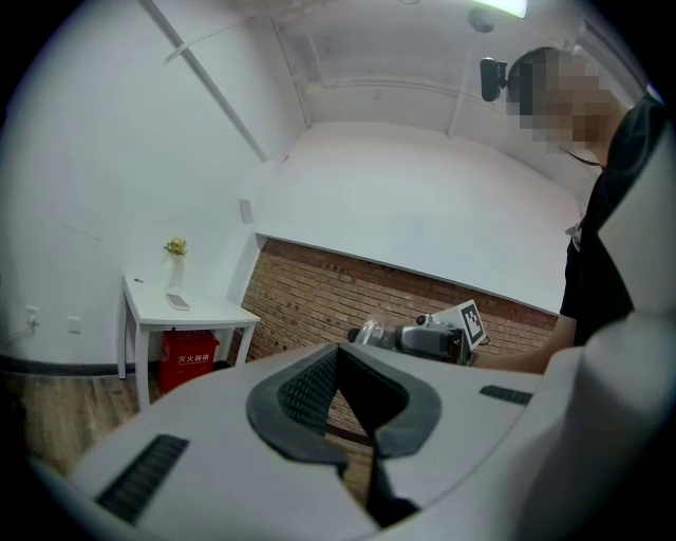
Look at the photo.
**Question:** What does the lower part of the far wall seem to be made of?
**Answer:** Brick, or a brick-look covering.

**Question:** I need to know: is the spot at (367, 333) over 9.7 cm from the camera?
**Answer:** Yes.

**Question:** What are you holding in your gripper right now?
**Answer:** I don't seem to be holding anything; the black jaws look empty.

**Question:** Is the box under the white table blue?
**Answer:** No, it's red.

